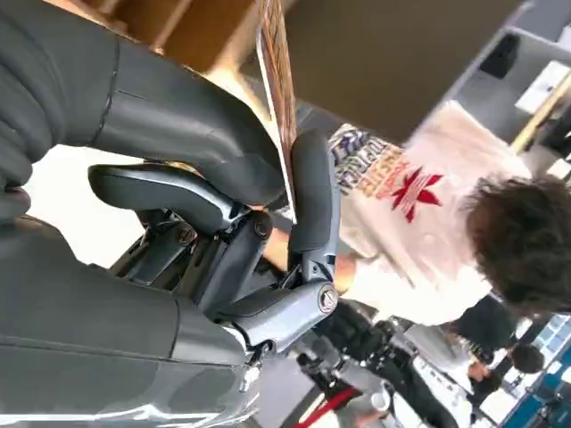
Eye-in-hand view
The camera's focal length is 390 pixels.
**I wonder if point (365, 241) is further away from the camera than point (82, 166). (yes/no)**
Yes.

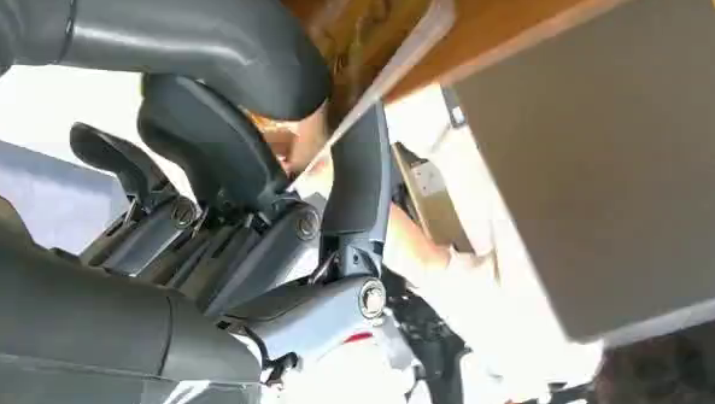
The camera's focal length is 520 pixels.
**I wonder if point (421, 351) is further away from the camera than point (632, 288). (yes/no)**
Yes.

